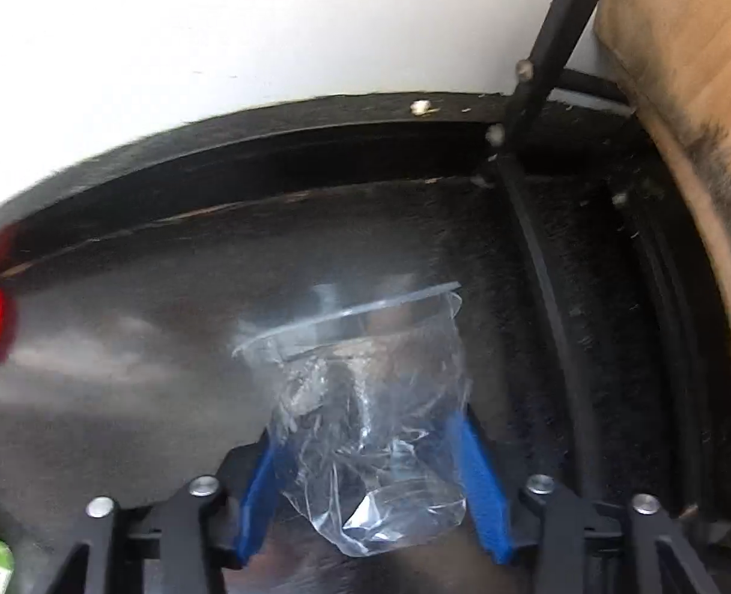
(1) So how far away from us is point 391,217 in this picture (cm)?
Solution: It's roughly 19.0 cm from the lens.
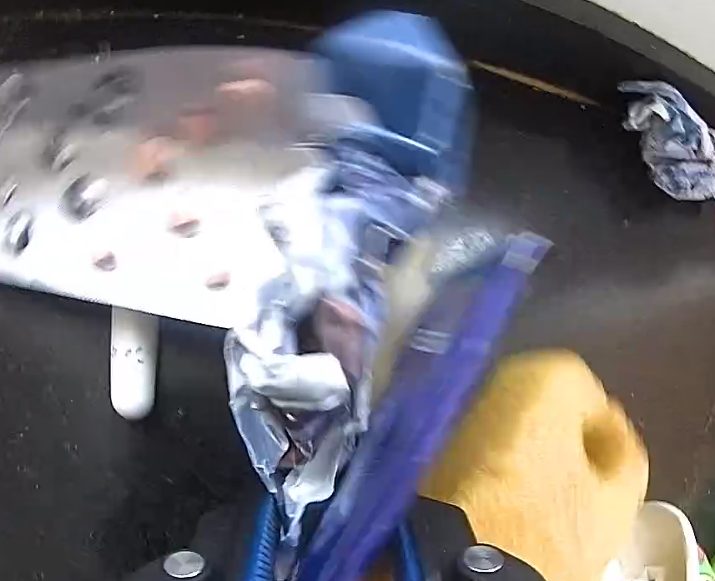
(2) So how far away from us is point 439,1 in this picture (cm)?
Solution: It's roughly 17.8 cm from the lens.
